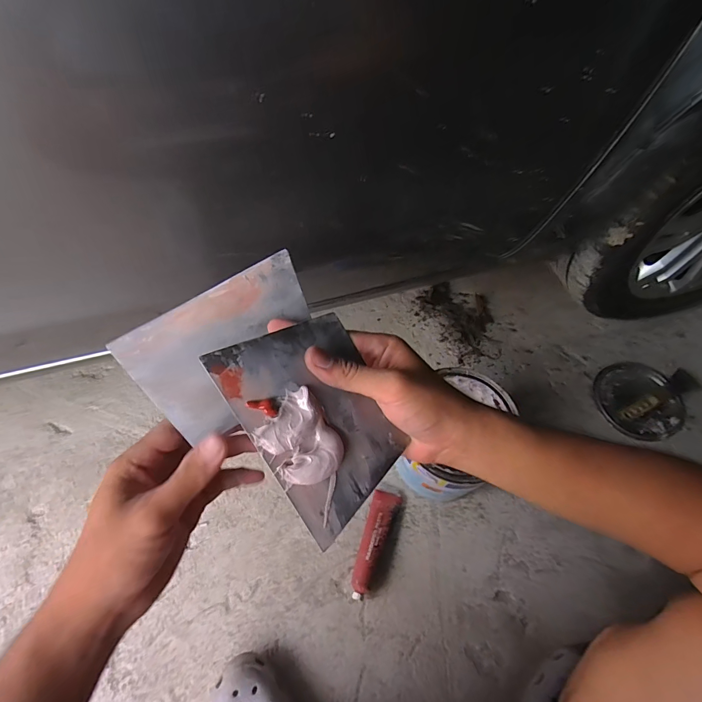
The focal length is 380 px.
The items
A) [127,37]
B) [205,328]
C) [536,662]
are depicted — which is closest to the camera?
[205,328]

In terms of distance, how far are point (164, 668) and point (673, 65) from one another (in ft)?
3.151

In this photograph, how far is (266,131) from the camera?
82.2cm

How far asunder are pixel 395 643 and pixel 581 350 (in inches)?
27.77

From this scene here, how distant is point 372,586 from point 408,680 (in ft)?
0.431

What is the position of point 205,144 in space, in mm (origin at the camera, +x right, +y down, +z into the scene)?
(-325, -460, 858)

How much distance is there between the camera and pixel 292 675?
0.574m

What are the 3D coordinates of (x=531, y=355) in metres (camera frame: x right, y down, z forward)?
(0.377, 0.010, 0.804)

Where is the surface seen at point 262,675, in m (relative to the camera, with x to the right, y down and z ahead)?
(-0.125, 0.456, 0.541)

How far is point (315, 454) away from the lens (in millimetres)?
252

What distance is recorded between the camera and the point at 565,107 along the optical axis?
13.49 inches

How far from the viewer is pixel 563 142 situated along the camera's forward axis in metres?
0.363

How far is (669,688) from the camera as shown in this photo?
0.860ft

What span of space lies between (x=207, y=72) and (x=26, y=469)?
0.869m

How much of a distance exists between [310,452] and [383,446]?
0.057 meters

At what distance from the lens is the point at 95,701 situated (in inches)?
22.26

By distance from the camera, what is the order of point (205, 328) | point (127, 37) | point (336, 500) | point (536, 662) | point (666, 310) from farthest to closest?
point (666, 310) → point (127, 37) → point (536, 662) → point (205, 328) → point (336, 500)

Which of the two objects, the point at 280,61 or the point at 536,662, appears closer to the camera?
the point at 536,662

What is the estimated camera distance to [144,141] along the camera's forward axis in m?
0.841

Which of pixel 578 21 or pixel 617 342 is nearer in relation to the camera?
pixel 578 21

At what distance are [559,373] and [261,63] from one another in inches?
33.80

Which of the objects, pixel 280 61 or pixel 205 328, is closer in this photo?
pixel 205 328

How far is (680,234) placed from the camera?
59.7 centimetres
